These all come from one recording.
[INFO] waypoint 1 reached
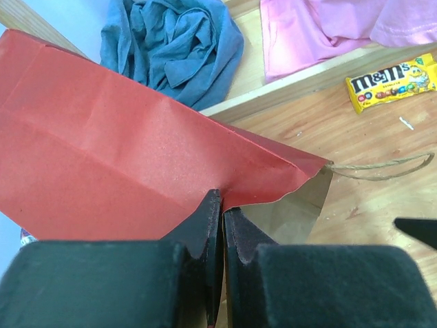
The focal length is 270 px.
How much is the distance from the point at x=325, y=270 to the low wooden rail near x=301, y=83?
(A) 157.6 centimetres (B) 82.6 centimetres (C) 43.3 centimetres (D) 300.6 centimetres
C

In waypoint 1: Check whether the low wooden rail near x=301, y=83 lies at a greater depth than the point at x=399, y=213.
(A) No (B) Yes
B

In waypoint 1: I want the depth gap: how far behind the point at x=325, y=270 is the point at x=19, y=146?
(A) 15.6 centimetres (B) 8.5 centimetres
A

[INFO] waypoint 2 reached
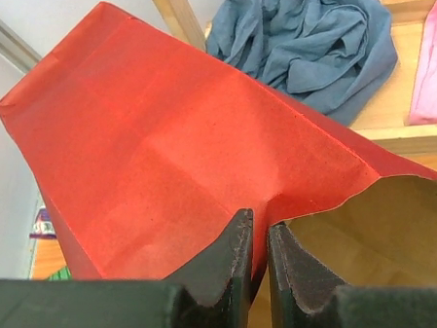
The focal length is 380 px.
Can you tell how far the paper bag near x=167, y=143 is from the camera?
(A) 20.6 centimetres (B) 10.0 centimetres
A

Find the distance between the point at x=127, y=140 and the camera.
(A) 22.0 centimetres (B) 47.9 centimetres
A

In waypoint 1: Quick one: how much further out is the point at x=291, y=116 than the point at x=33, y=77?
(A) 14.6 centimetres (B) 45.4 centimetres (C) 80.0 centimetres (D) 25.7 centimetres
D

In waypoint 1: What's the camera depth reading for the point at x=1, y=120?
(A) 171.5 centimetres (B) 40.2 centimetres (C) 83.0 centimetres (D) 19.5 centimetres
D

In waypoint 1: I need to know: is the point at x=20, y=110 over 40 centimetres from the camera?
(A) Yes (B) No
B

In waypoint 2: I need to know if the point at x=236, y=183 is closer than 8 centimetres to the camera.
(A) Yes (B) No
B

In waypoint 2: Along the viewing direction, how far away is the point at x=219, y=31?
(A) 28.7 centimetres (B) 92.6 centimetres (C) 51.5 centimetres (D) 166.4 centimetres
C

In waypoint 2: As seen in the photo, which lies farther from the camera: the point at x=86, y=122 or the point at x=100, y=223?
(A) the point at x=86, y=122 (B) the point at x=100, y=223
A

